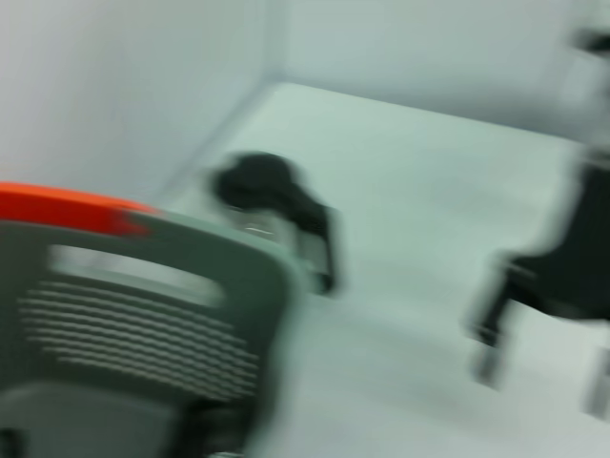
**Question:** The spot at (395, 231) nearer to the lens than the spot at (572, 129)? Write 1 for yes and 0 for no.
**Answer:** 1

**Question:** The spot at (314, 129) nearer to the lens than the spot at (596, 288)? Write 1 for yes and 0 for no.
**Answer:** 0

**Question:** The spot at (66, 161) nearer to the lens than the spot at (223, 154)? Write 1 for yes and 0 for no.
**Answer:** 1

**Question:** Give me the depth of the spot at (477, 46). (Unit: cm) No need to be exact. Say it as you would aloud.
**Answer:** seventy-six centimetres

**Question:** How long would a straight line from the spot at (572, 129) to the spot at (477, 46) be in cm? No need to be exact. Say it as you would aloud.
**Answer:** eighteen centimetres

